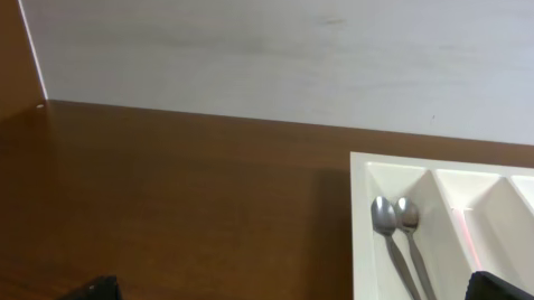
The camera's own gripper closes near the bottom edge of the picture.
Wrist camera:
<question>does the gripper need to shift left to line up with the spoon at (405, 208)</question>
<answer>Nope.</answer>
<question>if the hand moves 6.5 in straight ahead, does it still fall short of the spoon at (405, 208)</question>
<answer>Yep.</answer>
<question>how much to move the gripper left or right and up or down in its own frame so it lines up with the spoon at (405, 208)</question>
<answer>Right 4.8 in; down 5.8 in.</answer>
